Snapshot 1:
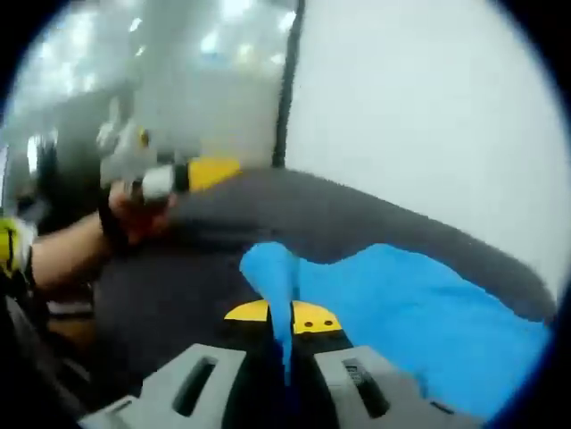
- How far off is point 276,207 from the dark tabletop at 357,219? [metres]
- Roughly 0.164 m in a straight line.
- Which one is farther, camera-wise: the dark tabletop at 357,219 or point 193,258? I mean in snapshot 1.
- I think the dark tabletop at 357,219.
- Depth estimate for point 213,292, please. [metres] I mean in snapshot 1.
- Around 0.146 m.
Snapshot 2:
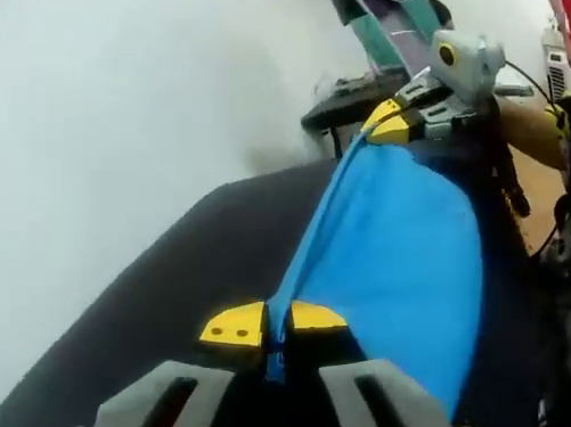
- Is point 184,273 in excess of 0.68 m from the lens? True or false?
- False.
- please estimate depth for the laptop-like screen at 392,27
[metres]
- That's 0.359 m.
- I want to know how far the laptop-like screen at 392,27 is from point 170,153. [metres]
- Roughly 0.649 m.
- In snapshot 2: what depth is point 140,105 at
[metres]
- Looks like 0.516 m.
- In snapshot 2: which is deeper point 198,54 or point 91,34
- My answer is point 198,54.
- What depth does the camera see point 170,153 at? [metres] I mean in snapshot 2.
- About 0.605 m.
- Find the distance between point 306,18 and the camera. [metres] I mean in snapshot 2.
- The camera is 1.353 m from point 306,18.
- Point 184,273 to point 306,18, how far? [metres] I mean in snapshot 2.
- Approximately 1.861 m.
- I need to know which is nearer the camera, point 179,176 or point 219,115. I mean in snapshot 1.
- Point 179,176 is closer.
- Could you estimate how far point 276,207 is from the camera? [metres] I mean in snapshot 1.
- It's roughly 0.375 m from the lens.
